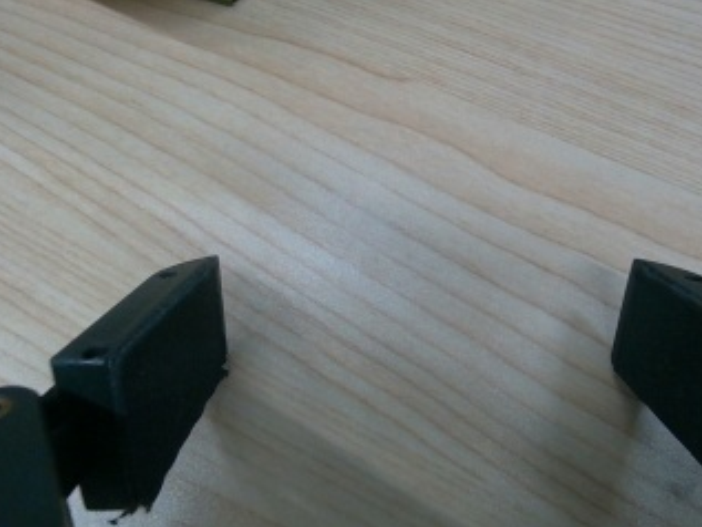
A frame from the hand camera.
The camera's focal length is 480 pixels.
Query: What depth does the camera see point (607, 43) at? I need it in inches. Format: JSON
Result: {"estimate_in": 5.6}
Query: Quick sanity check: point (264, 362) more than 9 in out from the camera? Format: JSON
Result: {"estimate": false}
Query: Range to point (424, 218)? I need it in inches. Format: JSON
Result: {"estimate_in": 4.6}
Query: For my depth test, please say which of point (187, 52) and point (415, 317) is the farther object. Format: JSON
Result: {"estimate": "point (187, 52)"}
Query: In the actual world, point (415, 317) is how far from point (494, 293)? I need it in inches. Format: JSON
Result: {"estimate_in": 0.7}
